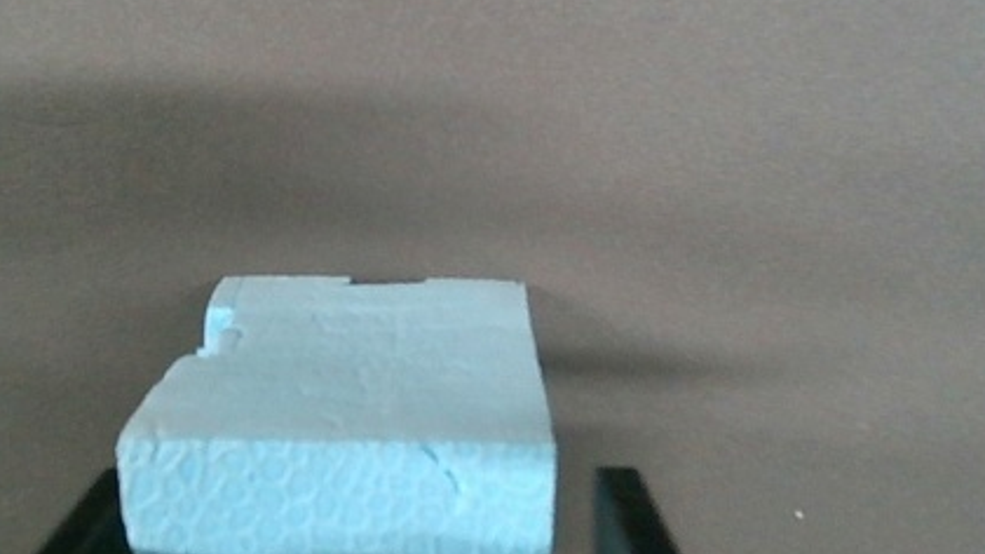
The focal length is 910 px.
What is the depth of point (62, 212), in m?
0.176
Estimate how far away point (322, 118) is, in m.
0.170
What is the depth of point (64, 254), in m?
0.178
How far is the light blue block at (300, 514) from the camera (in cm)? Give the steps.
True size ≈ 5.6 cm
Opposite edges: (125, 514), (552, 514)
Size in the image = 552 − 125 = 427 px
Depth = focal length × true size / size in the image = 910 × 5.6 / 427 = 11.9 cm
